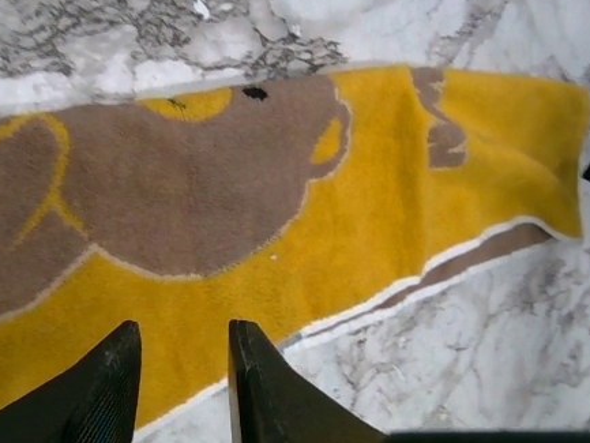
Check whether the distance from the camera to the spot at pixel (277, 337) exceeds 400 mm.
no
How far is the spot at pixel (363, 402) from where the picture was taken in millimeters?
329 mm
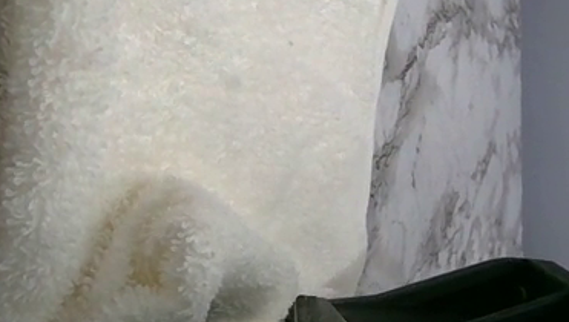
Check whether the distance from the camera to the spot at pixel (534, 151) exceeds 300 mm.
yes
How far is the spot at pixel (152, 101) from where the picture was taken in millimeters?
137 mm
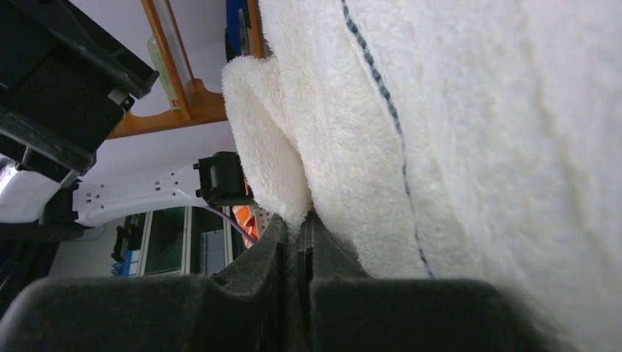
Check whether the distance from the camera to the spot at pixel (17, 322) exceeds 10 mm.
yes
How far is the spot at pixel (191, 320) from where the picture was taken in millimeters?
31 mm
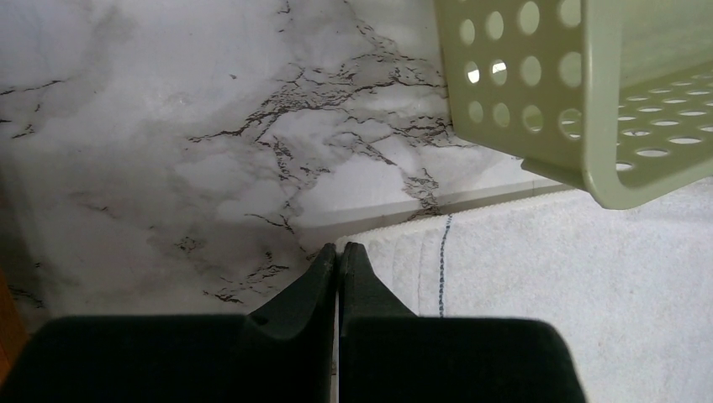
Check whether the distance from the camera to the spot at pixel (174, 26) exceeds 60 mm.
yes
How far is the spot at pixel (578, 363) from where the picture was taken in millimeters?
254 mm
